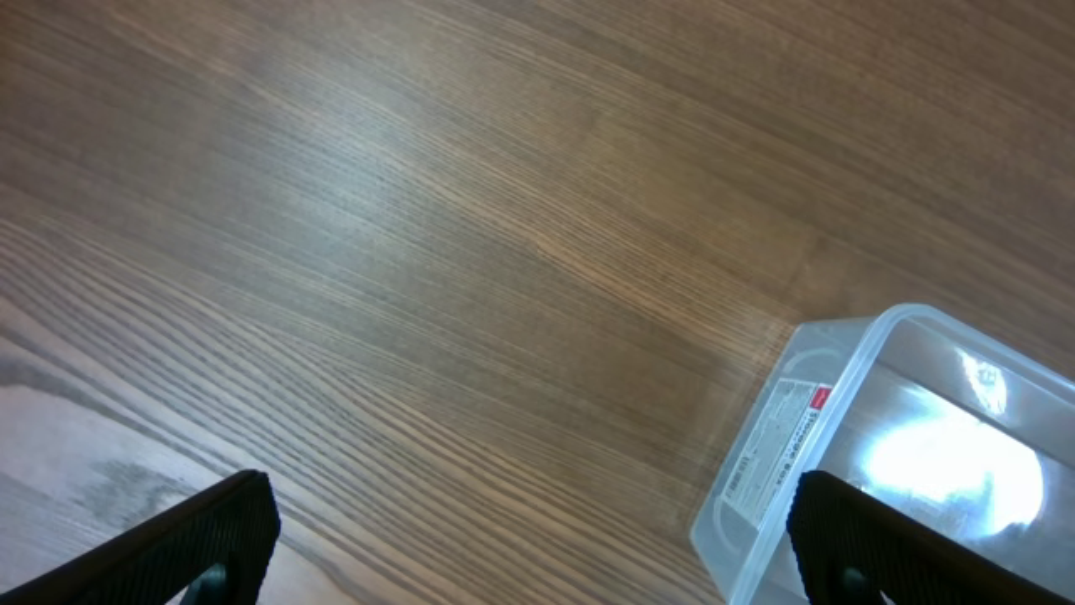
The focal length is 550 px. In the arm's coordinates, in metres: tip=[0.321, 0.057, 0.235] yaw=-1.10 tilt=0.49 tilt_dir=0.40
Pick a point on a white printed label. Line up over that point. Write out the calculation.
White printed label: at (790, 414)
Going straight down, the gripper lands at: (520, 368)
Error right in the image ≈ 0.147 m
Error up in the image ≈ -0.020 m
Image right, in the arm's axes = (cos(yaw), sin(yaw)) = (cos(-1.10), sin(-1.10)) = (0.454, -0.891)
Image up, in the arm's axes = (-sin(yaw), cos(yaw)) = (0.891, 0.454)
Move = error right × image right + error up × image up = 0.147 × (0.454, -0.891) + (-0.020) × (0.891, 0.454) = (0.049, -0.140) m
New position = tip + move = (0.321, 0.057) + (0.049, -0.140) = (0.370, -0.083) m
Length of the move = √(0.049² + (-0.140)²) = 0.148 m
Lined up to begin with (within 0.02 m)? 0.148 ≥ 0.02, so no
